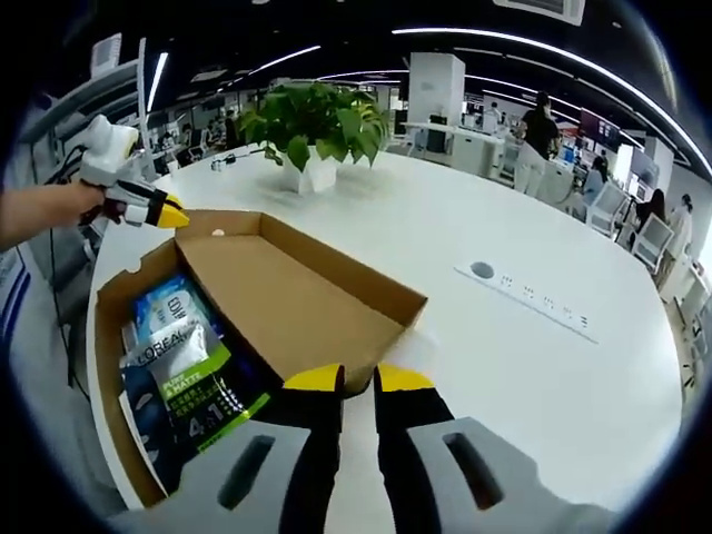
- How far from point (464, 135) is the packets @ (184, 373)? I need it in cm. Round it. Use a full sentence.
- The distance of the packets @ (184, 373) from point (464, 135) is about 312 cm.
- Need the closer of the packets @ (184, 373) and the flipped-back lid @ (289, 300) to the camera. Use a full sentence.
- Between the packets @ (184, 373) and the flipped-back lid @ (289, 300), the one more in the foreground is the packets.
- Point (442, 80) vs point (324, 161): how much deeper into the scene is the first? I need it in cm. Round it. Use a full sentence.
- The difference in camera distance, point (442, 80) minus point (324, 161), is 320 cm.
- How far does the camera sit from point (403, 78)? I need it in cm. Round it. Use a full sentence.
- From the look of it, point (403, 78) is 451 cm from the camera.
